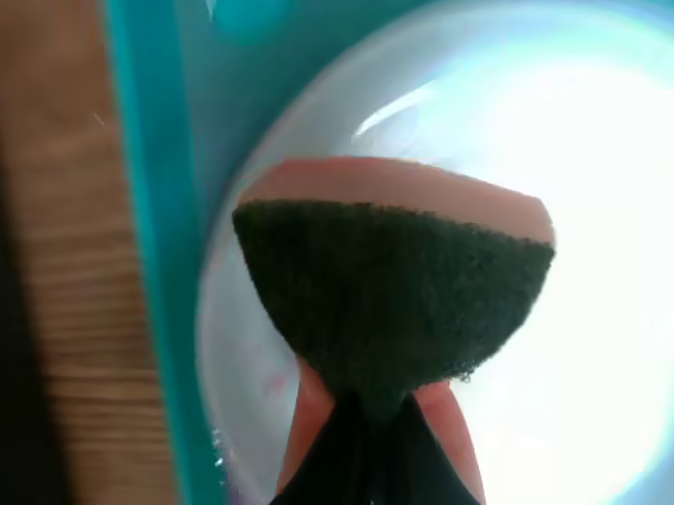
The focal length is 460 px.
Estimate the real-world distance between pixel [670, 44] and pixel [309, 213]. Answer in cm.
roughly 13.8 centimeters

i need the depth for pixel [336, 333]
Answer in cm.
roughly 7.9 centimeters

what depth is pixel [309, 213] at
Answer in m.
roughly 0.075 meters

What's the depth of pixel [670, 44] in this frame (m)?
roughly 0.135 meters

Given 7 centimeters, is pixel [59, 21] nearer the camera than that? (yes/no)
no

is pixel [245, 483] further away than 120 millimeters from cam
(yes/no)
yes

